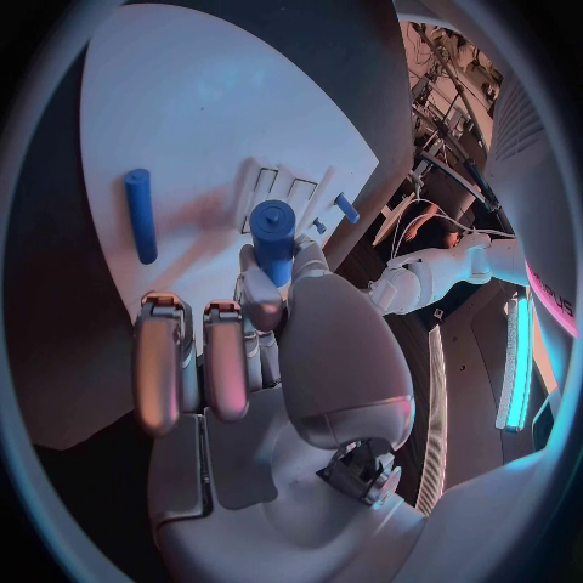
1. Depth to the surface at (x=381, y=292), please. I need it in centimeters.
31.3 centimeters
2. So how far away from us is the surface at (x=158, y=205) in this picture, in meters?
0.081 meters
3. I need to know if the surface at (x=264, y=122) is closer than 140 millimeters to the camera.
yes
